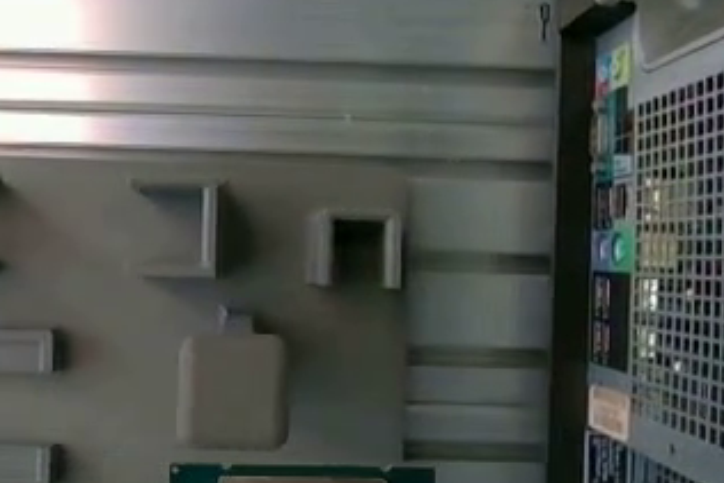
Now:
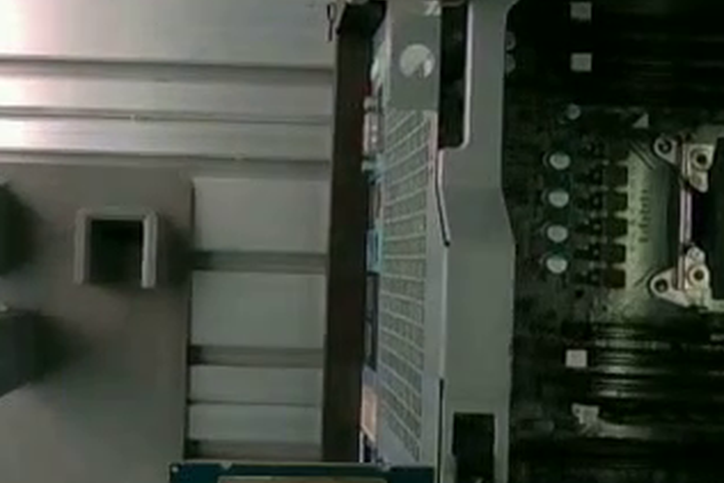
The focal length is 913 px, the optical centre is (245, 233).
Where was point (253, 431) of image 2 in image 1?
[469, 431]
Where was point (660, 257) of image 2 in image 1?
out of view
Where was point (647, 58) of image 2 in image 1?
out of view
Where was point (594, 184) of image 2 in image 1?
out of view
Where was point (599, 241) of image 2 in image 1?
out of view
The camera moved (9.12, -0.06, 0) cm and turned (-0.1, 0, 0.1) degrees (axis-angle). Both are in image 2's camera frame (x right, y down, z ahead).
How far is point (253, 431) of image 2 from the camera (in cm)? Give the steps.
Match in image 1: (469, 431)
Lens distortion: small
Without the rotation = (469, 431) rotated by (0.1, 0, -0.1) degrees = (469, 429)
Disparity in x = 469 - 253 = 216 px
Pixels from centre = 469 - 245 = 224 px
Depth = (focal length · move right - pixels from centre · move ahead) / disparity = (913 · 9.12 - 224 · 0) / 216 = (8326.56 - 0) / 216 = 8326.56 / 216 = 38.5 cm
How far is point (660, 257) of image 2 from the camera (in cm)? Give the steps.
Match in image 1: out of view, so can't triangulate
Depth ≈ 36.2 cm
